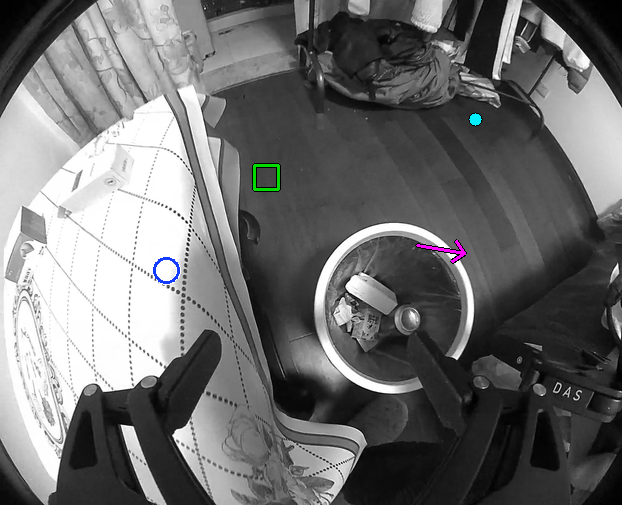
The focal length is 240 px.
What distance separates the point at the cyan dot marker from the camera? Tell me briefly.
Depth: 772 millimeters.

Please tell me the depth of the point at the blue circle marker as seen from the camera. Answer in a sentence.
That's 155 millimeters.

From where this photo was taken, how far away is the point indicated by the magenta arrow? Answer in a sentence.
The depth is 608 millimeters.

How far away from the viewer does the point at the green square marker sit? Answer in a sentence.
It's 675 millimeters away.

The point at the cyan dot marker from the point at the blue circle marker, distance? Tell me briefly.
1265 millimeters or so.

